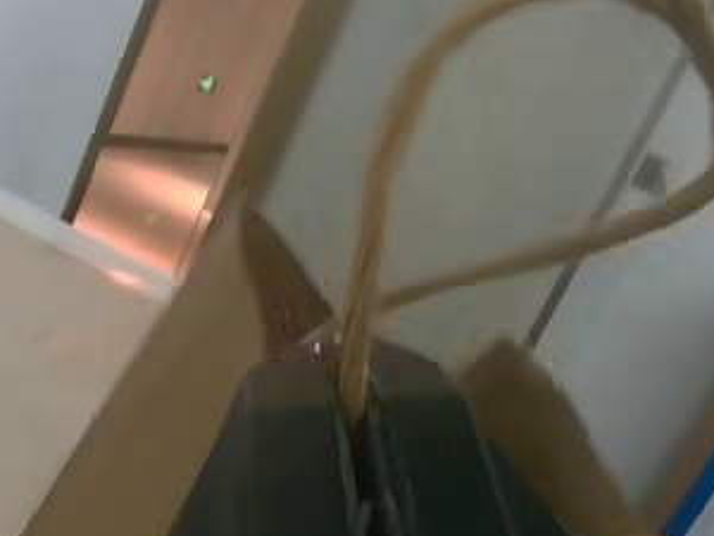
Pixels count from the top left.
Q1. Out of point 122,258 and point 365,422, which is closer in?
A1. Point 365,422

Q2. Find the depth of point 203,477. (Unit: inches) Roughly is fine.
A2. 3 inches

Q3. How far does point 391,449 lie from the point of view of this shot (inches)? Roughly is fine.
A3. 3 inches

